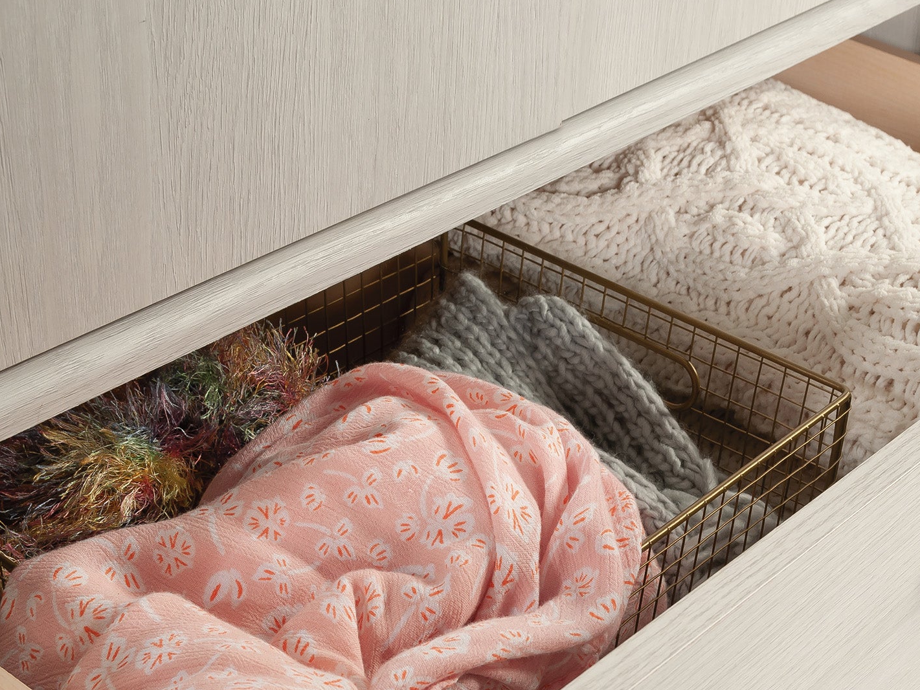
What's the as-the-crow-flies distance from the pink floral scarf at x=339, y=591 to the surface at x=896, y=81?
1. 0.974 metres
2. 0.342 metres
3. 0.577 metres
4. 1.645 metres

3

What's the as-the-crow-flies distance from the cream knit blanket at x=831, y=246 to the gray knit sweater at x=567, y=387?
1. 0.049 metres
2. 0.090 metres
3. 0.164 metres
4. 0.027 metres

3

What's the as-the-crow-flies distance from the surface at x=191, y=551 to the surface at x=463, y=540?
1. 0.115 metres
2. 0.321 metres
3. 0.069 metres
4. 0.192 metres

1

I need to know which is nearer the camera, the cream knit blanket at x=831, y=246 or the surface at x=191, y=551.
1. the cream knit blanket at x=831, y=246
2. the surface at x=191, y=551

2

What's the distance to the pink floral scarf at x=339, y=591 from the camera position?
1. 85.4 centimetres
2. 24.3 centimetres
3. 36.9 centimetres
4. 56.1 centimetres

1

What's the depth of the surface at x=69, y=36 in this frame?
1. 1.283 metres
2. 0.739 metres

2

